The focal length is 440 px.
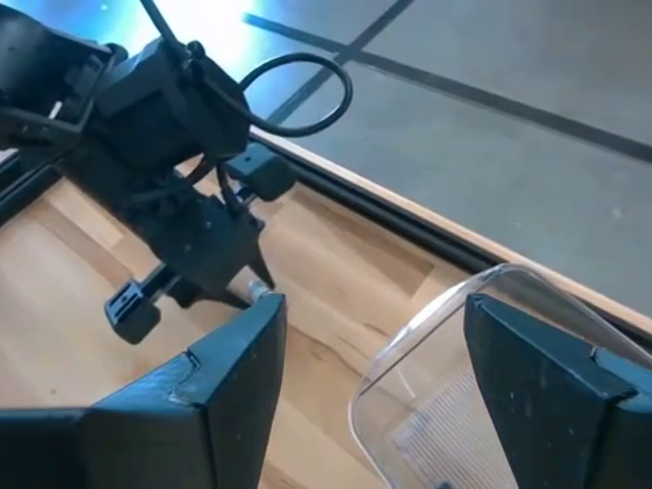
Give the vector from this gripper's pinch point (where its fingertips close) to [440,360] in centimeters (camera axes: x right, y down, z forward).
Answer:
(8.0, 7.7, 25.2)

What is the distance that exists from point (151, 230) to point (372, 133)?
1.440m

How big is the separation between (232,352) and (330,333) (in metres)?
0.323

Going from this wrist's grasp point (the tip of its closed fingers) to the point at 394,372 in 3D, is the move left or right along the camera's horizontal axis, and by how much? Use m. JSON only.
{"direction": "right", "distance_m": 0.042}

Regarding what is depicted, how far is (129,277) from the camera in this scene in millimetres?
465

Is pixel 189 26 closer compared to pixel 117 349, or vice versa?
pixel 117 349

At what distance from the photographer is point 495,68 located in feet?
5.723

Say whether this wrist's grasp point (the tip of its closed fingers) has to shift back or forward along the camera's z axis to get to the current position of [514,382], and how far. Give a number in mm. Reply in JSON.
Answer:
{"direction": "back", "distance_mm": 26}

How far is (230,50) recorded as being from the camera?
2.155 metres

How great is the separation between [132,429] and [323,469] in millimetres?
329

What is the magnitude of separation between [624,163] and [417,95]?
77.0 cm

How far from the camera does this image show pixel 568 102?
157.4 centimetres

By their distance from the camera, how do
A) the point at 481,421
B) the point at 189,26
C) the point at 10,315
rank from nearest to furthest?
the point at 481,421 → the point at 10,315 → the point at 189,26

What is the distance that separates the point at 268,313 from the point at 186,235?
0.798ft

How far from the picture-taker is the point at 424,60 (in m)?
1.849

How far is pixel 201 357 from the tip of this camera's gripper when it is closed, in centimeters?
5.0

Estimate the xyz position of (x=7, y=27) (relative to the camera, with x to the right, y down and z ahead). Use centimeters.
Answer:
(-18.9, -12.9, 26.8)

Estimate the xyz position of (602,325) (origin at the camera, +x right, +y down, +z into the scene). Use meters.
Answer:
(0.217, 0.063, 0.337)

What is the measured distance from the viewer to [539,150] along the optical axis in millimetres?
1482

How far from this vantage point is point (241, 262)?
0.351 metres

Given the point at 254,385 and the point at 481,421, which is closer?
the point at 254,385

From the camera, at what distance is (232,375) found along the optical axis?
0.068 meters

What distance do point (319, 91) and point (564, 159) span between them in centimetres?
98.9

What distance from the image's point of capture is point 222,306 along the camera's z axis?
42.7 cm

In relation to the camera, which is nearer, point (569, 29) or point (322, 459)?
point (322, 459)

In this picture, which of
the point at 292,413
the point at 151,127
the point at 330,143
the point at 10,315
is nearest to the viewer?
the point at 151,127

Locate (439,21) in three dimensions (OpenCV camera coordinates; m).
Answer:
(0.515, -1.015, 1.980)
